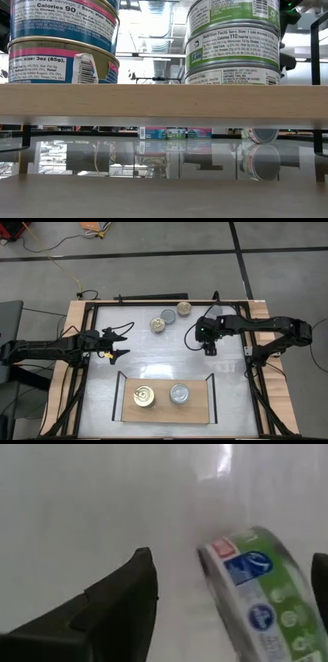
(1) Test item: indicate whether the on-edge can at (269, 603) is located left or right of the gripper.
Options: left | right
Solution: right
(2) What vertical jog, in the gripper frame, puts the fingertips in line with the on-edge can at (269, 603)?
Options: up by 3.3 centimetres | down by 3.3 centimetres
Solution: down by 3.3 centimetres
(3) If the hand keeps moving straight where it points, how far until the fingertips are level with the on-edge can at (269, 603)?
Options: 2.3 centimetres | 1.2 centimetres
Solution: 2.3 centimetres
